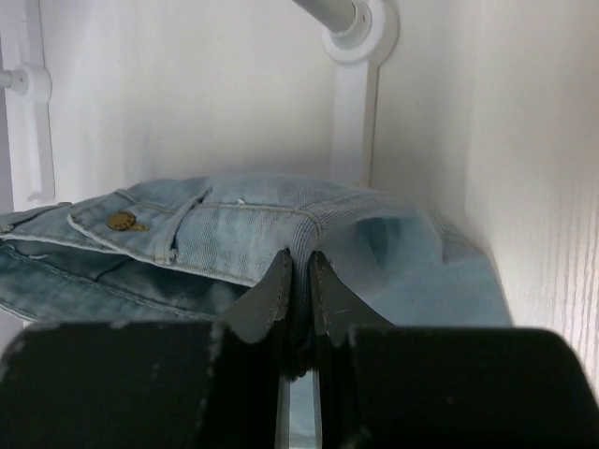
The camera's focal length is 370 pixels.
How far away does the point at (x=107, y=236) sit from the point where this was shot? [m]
0.229 m
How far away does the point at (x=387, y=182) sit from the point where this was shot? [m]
0.332 m
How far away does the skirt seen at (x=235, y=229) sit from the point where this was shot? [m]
0.184 m
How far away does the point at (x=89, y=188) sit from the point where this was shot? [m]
0.540 m
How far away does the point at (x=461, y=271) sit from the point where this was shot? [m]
0.288 m
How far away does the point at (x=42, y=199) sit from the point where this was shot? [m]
0.578 m
